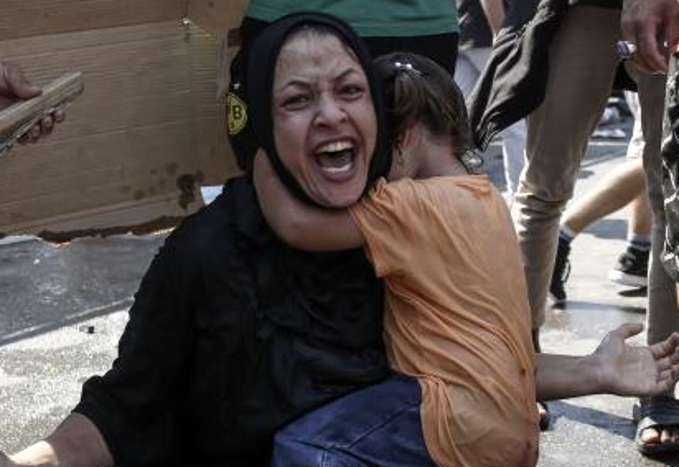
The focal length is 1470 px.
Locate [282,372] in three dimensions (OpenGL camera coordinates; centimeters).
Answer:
(-10, -25, -265)

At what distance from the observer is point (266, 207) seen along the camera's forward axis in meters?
2.66

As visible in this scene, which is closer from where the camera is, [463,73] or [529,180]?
[529,180]

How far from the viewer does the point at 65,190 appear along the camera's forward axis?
3274 mm

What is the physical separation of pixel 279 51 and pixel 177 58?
0.71 m

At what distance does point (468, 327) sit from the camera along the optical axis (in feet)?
8.71

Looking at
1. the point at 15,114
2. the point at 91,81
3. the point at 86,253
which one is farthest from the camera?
the point at 86,253

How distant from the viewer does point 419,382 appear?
2.65 m

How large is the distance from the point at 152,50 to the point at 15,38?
32 centimetres

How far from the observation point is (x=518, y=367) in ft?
8.74

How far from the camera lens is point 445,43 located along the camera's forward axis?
334 centimetres

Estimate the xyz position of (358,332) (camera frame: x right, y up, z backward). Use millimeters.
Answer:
(35, -184, -2724)

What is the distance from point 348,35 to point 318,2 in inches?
20.8

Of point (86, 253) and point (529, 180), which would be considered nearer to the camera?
point (529, 180)

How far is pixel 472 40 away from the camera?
20.6 feet

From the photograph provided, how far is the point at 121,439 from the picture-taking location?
265cm

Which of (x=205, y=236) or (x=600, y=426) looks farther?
(x=600, y=426)

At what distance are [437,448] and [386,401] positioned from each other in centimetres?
13

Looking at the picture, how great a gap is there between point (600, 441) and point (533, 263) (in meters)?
0.55

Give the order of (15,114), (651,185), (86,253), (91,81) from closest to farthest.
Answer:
(15,114) < (91,81) < (651,185) < (86,253)

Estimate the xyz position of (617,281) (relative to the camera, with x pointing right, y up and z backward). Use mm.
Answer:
(1086, -188, -5776)

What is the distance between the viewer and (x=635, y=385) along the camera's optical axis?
8.80 ft

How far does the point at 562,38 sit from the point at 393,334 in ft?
4.86
